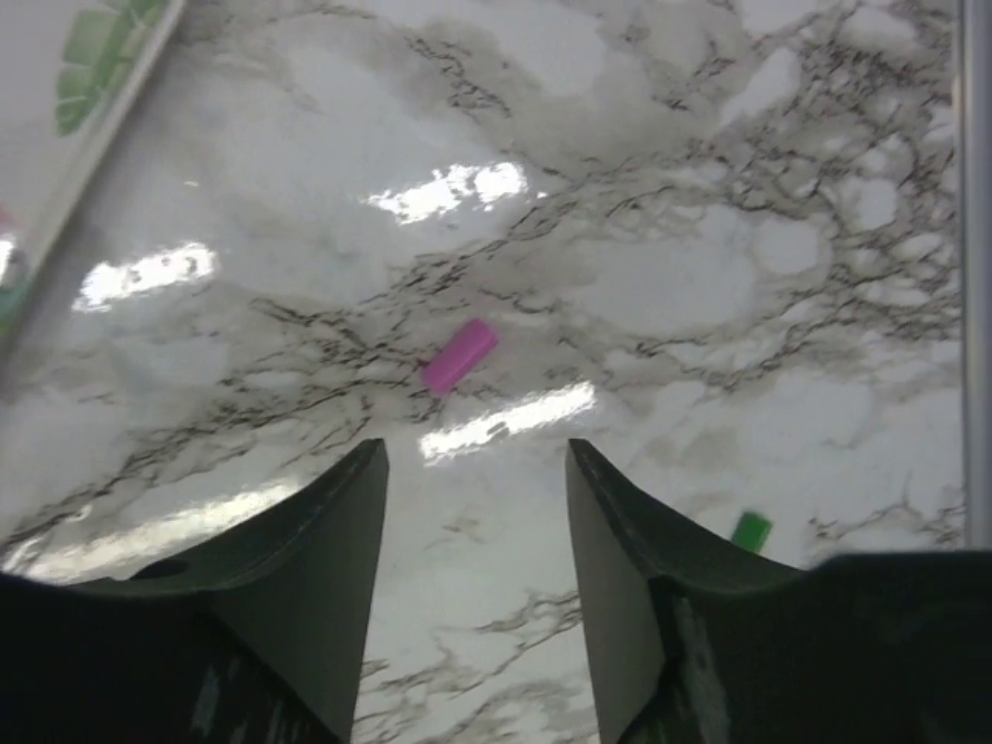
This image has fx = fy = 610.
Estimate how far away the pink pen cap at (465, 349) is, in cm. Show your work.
Real span ≈ 3.2 cm
Opposite edges: (428, 387), (489, 326)
Span in pixels = √((489 - 428)² + (387 - 326)²) = 86 px
Depth = focal length · real span / span in pixels = 610 · 3.2 / 86 = 22.7 cm
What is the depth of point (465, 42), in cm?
20.7
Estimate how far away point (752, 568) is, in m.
0.072
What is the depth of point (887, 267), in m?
0.266
